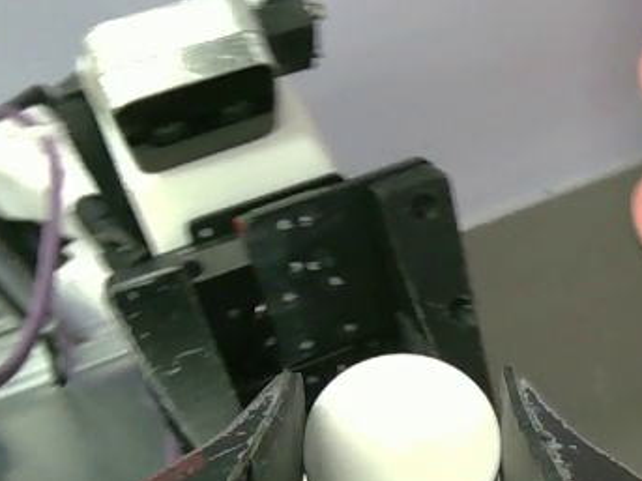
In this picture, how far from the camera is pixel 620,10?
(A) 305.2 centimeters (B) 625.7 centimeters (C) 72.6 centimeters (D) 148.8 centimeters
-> (C) 72.6 centimeters
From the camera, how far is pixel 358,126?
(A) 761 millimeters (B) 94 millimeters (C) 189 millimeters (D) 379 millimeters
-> (A) 761 millimeters
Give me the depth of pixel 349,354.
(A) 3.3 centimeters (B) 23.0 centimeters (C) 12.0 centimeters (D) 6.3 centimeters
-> (B) 23.0 centimeters
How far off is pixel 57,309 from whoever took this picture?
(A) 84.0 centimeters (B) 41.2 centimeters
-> (A) 84.0 centimeters
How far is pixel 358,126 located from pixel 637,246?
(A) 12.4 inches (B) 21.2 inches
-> (A) 12.4 inches
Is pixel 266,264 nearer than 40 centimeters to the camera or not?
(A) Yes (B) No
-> (A) Yes
